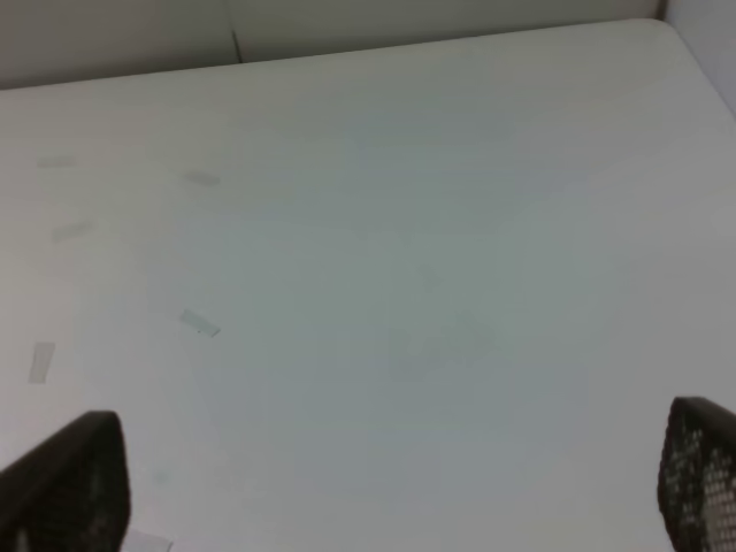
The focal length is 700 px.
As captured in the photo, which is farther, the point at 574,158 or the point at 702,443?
the point at 574,158

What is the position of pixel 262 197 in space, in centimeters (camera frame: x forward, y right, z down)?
(61.2, -9.4, -7.0)

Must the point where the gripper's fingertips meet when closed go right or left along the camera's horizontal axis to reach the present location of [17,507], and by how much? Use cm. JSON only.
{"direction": "left", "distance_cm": 4.9}

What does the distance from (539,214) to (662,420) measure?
19.6 cm

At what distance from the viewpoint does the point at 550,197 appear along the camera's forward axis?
23.17 inches

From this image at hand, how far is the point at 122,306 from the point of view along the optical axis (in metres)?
0.541

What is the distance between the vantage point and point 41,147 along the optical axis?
674 mm

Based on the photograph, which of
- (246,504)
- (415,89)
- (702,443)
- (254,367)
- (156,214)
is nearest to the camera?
(702,443)

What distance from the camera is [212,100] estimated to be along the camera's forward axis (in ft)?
2.326

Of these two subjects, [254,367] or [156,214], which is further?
[156,214]

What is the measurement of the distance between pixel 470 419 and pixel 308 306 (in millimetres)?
150

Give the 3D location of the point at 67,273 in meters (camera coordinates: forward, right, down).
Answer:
(0.567, -0.243, -0.003)

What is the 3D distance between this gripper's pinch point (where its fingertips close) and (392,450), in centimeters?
34.0

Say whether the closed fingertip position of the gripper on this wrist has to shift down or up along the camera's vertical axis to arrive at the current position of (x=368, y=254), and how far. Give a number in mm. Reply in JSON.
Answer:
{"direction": "up", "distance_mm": 48}

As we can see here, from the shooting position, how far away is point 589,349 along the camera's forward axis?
1.607 feet

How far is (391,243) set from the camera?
566mm

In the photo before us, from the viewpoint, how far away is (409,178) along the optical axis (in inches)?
24.23

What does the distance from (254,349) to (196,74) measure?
0.368m

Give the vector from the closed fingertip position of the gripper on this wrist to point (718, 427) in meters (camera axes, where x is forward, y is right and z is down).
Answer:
(-0.012, 0.051, -0.007)

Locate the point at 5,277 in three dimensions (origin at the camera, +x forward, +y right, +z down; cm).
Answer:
(56.8, -29.3, 0.1)

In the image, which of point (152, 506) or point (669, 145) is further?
point (669, 145)

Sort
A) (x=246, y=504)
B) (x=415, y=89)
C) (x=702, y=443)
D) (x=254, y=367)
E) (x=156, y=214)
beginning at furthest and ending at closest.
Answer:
1. (x=415, y=89)
2. (x=156, y=214)
3. (x=254, y=367)
4. (x=246, y=504)
5. (x=702, y=443)

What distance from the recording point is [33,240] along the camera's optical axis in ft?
1.946

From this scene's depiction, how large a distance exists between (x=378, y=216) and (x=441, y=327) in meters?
0.125

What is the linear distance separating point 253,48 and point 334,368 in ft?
1.339

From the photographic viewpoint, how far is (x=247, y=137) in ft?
2.187

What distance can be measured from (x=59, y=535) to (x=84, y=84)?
2.375 feet
